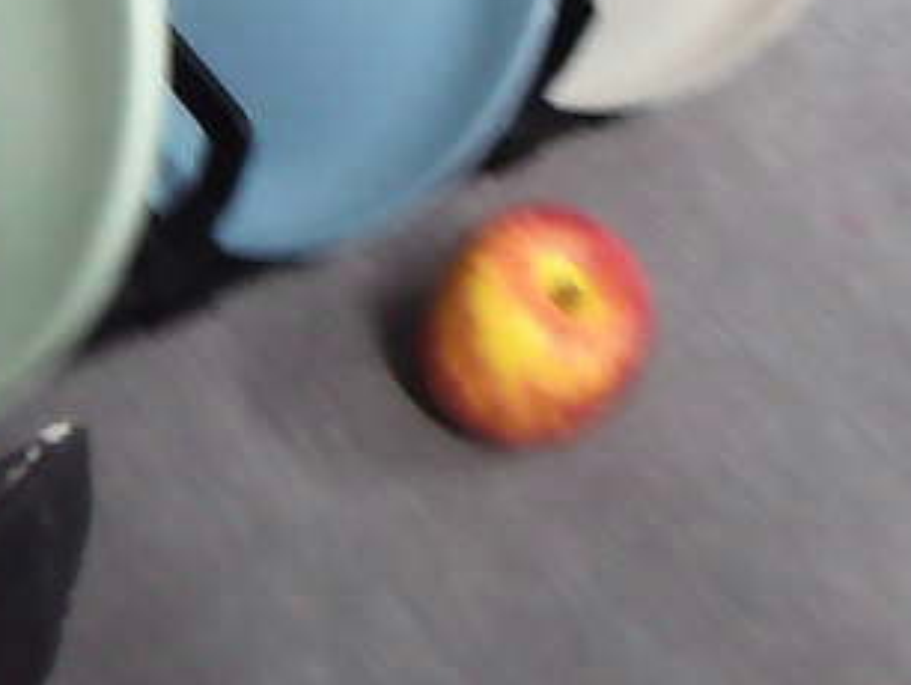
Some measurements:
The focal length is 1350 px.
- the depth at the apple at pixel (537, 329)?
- 0.410 metres.
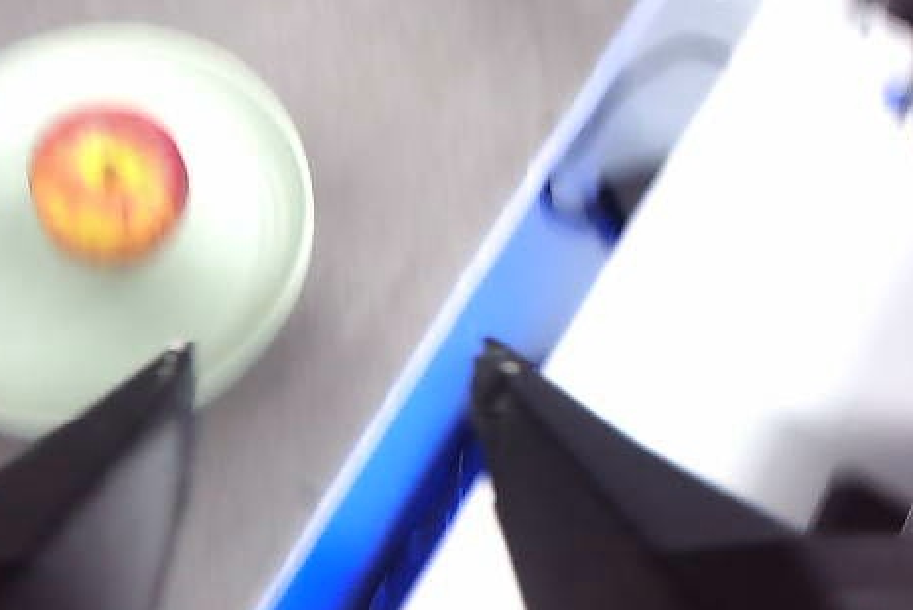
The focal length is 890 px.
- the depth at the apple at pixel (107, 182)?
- 0.383 metres.
